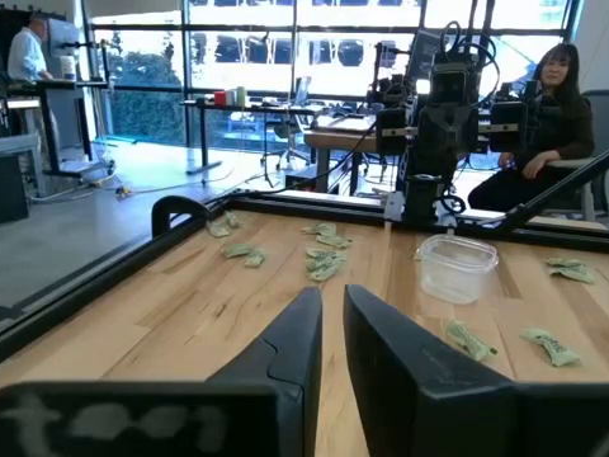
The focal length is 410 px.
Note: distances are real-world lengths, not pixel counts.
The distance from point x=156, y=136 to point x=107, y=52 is 1.0 m.
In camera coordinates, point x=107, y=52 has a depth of 4.2 m.
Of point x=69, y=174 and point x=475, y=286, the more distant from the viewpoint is point x=69, y=174.
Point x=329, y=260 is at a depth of 0.6 m.
